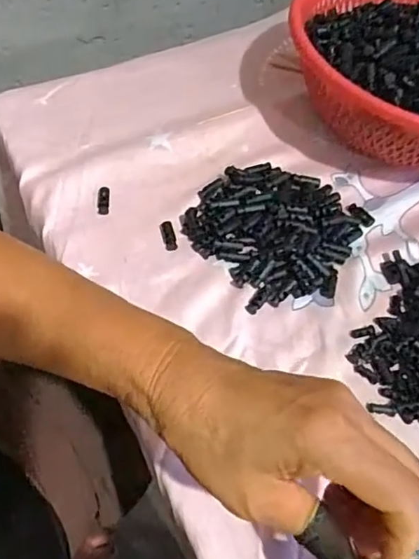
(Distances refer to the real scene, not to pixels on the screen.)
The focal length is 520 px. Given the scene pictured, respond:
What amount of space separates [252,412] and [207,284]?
0.18 m

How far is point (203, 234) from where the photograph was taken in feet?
1.37

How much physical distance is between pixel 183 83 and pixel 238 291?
24.7 cm

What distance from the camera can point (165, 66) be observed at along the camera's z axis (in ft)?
1.77

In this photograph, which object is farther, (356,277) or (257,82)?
(257,82)

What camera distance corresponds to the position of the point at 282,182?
0.45 metres

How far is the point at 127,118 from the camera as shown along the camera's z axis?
49.2cm

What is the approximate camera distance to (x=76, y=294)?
0.28 metres

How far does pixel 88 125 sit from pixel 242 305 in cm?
23.3

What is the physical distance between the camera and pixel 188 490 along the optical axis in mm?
321

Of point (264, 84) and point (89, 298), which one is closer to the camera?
point (89, 298)

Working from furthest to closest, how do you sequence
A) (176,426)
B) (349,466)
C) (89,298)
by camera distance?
(89,298) > (176,426) > (349,466)

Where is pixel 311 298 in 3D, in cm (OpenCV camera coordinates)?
(7.8, 1.5, 40.3)

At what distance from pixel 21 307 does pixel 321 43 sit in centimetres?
34.9

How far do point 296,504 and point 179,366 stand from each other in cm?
8.2

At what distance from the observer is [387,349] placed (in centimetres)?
38.0

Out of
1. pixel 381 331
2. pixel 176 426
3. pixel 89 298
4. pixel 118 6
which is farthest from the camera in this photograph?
pixel 118 6

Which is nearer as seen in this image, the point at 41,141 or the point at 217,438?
the point at 217,438

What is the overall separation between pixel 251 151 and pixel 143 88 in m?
0.13

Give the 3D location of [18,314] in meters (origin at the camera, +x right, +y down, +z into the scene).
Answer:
(-0.102, 0.019, 0.275)

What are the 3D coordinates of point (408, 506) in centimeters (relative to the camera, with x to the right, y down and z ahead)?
(8.3, 9.4, 22.3)

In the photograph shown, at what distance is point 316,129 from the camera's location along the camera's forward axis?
1.664ft

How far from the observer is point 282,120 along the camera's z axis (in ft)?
1.69
